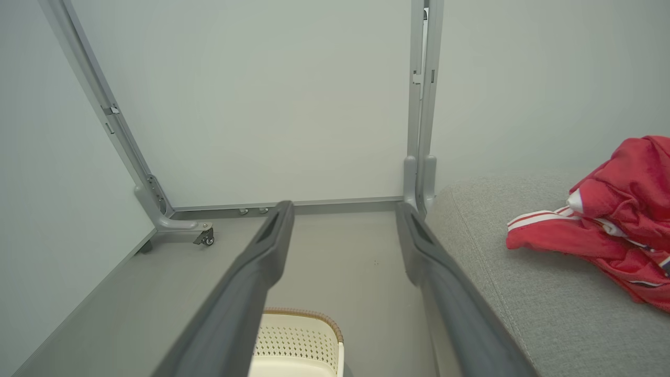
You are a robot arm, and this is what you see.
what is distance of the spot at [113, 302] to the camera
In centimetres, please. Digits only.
76.8

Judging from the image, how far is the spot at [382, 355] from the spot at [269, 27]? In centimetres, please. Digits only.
87.2

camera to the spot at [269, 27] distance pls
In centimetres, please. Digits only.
69.9

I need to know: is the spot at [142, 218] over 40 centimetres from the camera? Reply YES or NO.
YES

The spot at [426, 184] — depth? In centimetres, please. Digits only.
88.7

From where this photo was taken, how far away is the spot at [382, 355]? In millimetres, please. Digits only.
559

